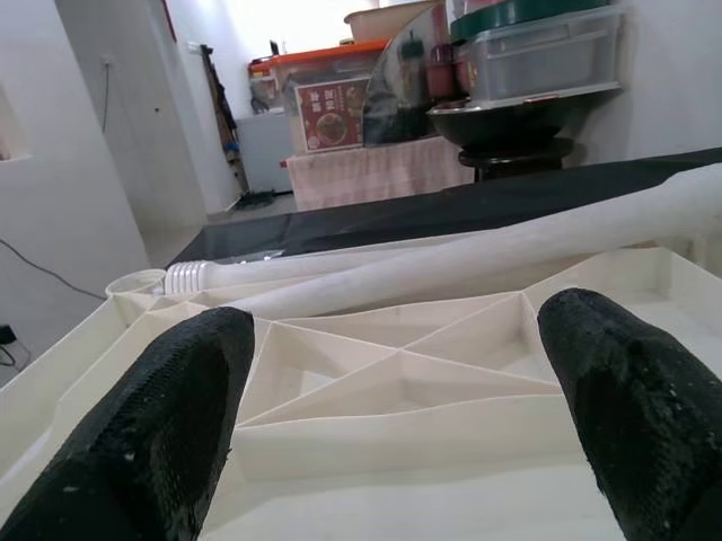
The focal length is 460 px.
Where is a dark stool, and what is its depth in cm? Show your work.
Location: (494, 163)
Endpoints: (468, 166), (570, 153)
Span in the image = sqrt((570 - 468)**2 + (166 - 153)**2) = 103 px
Actual span ~ 19.2 cm
Distance = focal length * actual span / span in the image = 460 * 19.2 / 103 = 85.7 cm
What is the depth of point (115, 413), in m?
0.06
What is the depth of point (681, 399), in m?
0.06
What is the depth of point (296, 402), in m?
0.19
